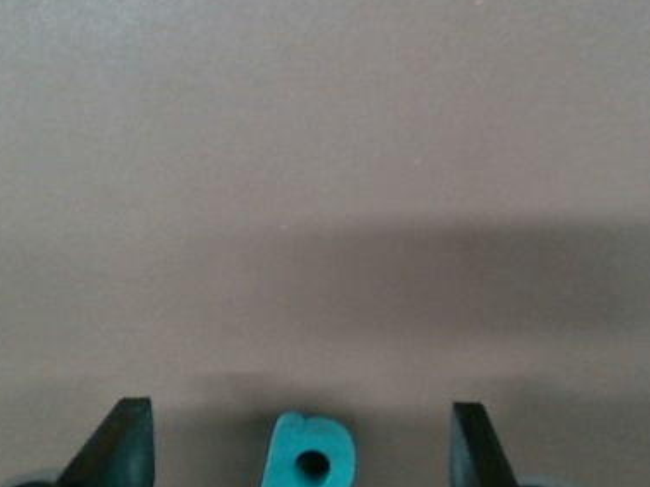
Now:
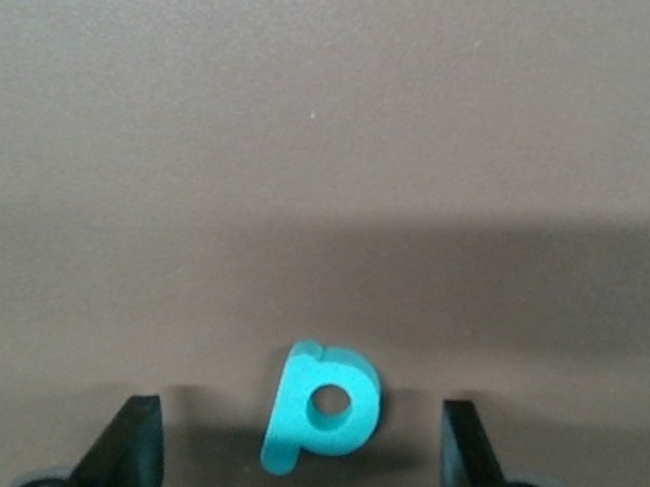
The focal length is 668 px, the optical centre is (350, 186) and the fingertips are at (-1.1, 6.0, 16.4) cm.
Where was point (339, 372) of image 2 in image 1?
[318, 439]
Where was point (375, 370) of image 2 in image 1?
[350, 428]
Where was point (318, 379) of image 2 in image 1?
[302, 446]
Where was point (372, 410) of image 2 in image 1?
[349, 469]
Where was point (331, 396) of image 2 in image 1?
[313, 460]
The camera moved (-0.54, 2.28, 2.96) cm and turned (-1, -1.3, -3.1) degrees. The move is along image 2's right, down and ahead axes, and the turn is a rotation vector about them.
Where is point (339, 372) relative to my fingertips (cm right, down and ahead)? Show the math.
In image 1: (318, 439)
Lens distortion: small
Corrected for the turn = (318, 439) rotated by (1, 1.3, 3.1) degrees = (320, 424)
Shift in y = 424 − 372 = 52 px
Pixels from centre = 424 − 186 = 238 px
Depth = (focal length × move down − pixels from centre × move ahead) ÷ shift = (668 × 2.28 − 238 × 2.96) ÷ 52 = (1523.04 − 704.48) ÷ 52 = 818.56 ÷ 52 = 15.7 cm
Right of the camera = (x − centre x) × depth ÷ focal length = (339 − 350) × 15.7 ÷ 668 = -0.3 cm
Down from the camera = (y − centre y) × depth ÷ focal length = (372 − 186) × 15.7 ÷ 668 = 4.4 cm
From the fingertips = (right, down, depth) − fingertips = (-0.3, 4.4, 15.7) − (-1.1, 6.0, 16.4) = (0.8, -1.6, -0.7) cm
Between the fingers? maybe
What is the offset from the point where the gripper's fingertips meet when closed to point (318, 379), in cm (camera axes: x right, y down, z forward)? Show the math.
In image 1: (302, 446)
Lens distortion: small
Corrected for the turn = (302, 446) rotated by (1, 1.3, 3.1) degrees = (304, 430)
Shift in y = 430 − 379 = 51 px
Pixels from centre = 430 − 186 = 244 px
Depth = (focal length × move down − pixels from centre × move ahead) ÷ shift = (668 × 2.28 − 244 × 2.96) ÷ 51 = (1523.04 − 722.24) ÷ 51 = 800.8 ÷ 51 = 15.7 cm
Right of the camera = (x − centre x) × depth ÷ focal length = (318 − 350) × 15.7 ÷ 668 = -0.8 cm
Down from the camera = (y − centre y) × depth ÷ focal length = (379 − 186) × 15.7 ÷ 668 = 4.5 cm
From the fingertips = (right, down, depth) − fingertips = (-0.8, 4.5, 15.7) − (-1.1, 6.0, 16.4) = (0.3, -1.5, -0.7) cm
Between the fingers? maybe
